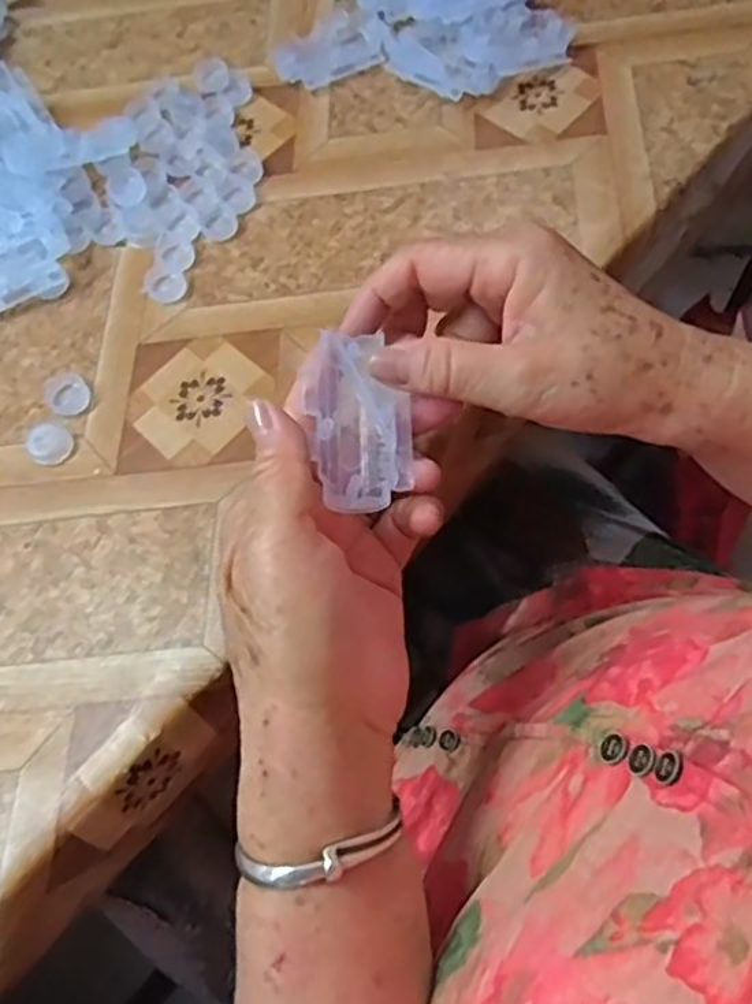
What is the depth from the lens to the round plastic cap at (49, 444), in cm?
37.6
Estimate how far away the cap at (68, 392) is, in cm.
38.8
